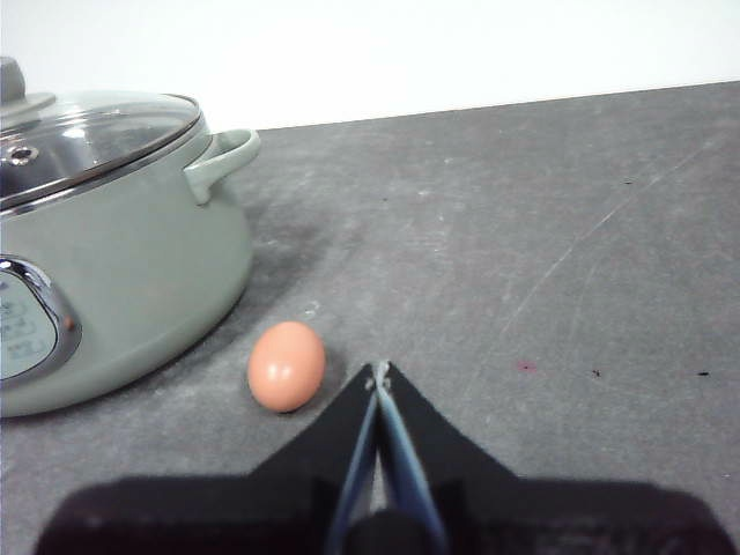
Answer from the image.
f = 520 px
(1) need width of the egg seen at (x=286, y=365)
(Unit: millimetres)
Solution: 43
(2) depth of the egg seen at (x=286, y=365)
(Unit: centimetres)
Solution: 28.2
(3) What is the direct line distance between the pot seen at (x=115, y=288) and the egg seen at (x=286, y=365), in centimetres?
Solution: 10.5
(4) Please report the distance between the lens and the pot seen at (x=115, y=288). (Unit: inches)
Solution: 11.5
